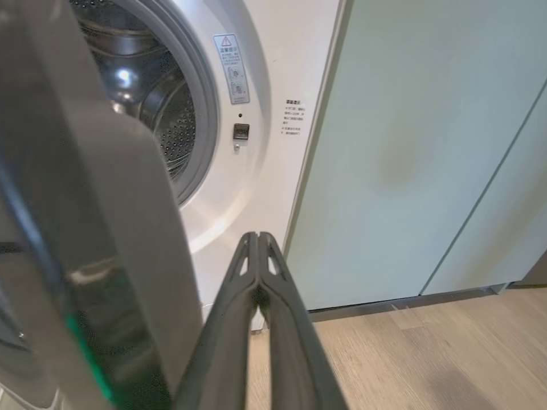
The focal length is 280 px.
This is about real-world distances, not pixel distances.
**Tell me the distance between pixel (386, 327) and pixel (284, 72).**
about 70.2 centimetres

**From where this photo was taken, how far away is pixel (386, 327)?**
about 75.8 centimetres

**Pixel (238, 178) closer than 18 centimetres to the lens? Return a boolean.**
false

